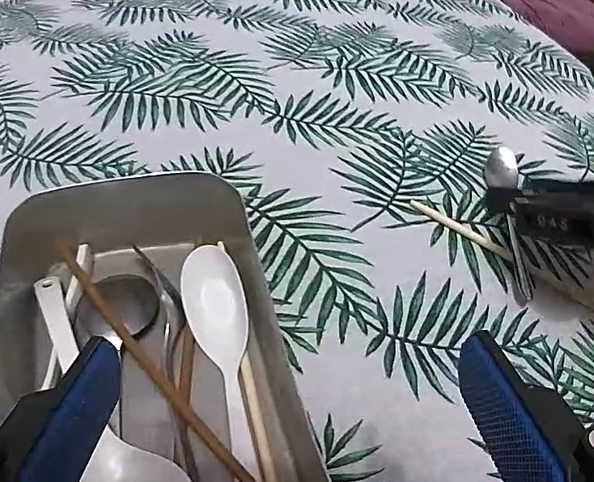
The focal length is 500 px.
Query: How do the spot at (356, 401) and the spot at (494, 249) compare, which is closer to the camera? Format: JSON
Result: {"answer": "spot at (356, 401)"}
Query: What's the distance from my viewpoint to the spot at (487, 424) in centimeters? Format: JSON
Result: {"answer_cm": 10.2}
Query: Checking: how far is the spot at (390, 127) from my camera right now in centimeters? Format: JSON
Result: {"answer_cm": 39.4}
